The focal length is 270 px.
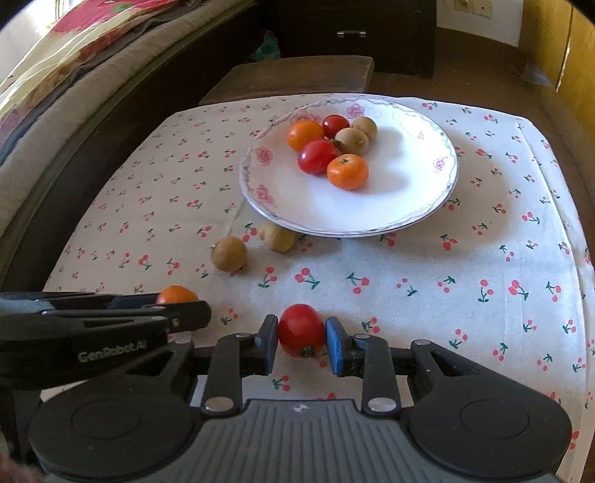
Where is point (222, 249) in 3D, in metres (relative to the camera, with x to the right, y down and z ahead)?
(-0.058, -0.007, 0.203)

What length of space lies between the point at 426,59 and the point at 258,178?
0.87m

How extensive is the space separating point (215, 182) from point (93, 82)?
31.1cm

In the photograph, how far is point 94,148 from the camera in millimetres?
327

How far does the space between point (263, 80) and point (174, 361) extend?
1.514ft

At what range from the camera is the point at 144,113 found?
405 mm

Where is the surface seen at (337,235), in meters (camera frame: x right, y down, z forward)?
(0.023, -0.014, 0.173)

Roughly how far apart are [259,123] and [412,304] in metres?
0.29

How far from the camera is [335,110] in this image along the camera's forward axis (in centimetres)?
26.9

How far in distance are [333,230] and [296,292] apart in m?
0.05

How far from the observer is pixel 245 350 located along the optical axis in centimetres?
9.8

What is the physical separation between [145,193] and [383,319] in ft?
0.98

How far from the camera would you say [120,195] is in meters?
0.31

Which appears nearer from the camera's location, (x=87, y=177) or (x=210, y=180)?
(x=210, y=180)

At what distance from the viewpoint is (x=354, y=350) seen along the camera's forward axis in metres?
0.10

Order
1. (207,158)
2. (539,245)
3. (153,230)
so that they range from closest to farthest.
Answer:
1. (539,245)
2. (153,230)
3. (207,158)

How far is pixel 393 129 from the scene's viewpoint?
250 mm

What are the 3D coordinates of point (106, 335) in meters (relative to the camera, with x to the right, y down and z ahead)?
(-0.075, 0.030, 0.085)

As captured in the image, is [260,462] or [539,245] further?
[539,245]

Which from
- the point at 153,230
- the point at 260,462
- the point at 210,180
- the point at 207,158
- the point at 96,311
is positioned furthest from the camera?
the point at 207,158

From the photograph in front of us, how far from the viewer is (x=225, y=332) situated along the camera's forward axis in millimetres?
193

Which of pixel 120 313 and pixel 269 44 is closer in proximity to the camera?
pixel 120 313

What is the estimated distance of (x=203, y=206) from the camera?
10.36 inches
